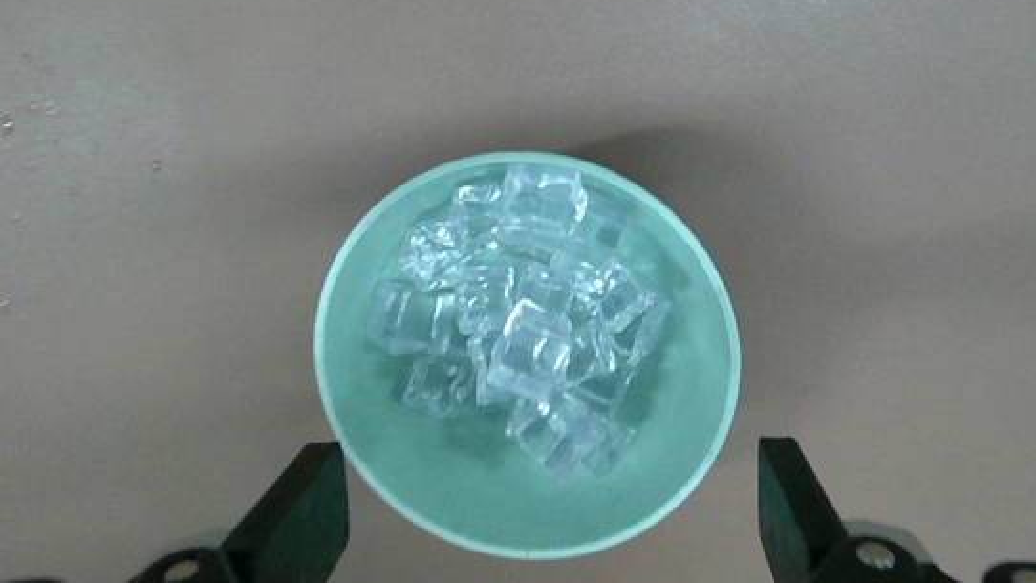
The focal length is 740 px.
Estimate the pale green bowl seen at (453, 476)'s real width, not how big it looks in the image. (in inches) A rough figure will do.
5 inches
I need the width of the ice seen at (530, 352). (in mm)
26 millimetres
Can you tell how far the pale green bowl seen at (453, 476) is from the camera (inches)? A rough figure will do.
10 inches
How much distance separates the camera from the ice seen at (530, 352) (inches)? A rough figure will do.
10 inches
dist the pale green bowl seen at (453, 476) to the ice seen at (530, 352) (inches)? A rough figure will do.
2 inches
